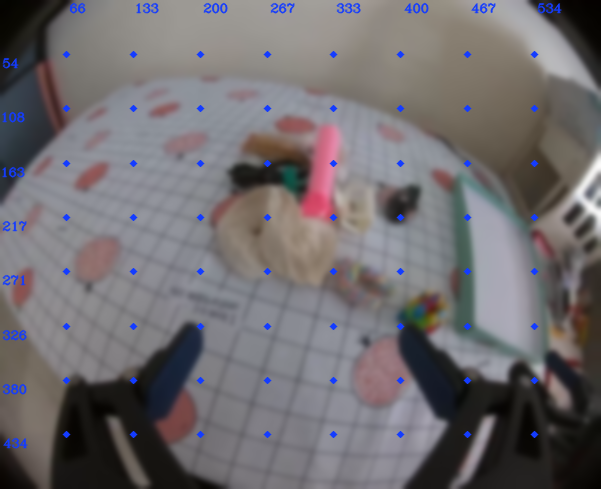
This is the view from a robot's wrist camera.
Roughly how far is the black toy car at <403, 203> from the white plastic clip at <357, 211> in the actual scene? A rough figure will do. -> 6cm
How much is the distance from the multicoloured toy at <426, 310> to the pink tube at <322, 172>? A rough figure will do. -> 16cm
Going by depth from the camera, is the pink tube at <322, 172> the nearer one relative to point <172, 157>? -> yes
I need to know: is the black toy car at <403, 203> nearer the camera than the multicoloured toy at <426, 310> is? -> no
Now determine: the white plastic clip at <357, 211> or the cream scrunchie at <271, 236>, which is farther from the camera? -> the white plastic clip
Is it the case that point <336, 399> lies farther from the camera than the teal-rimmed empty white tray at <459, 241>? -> no
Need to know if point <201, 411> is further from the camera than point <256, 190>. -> no
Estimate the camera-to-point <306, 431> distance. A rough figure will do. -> 15cm
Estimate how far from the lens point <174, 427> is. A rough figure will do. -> 13cm
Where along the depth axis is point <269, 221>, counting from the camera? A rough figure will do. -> 18cm
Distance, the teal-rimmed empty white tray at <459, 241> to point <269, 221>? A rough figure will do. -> 26cm
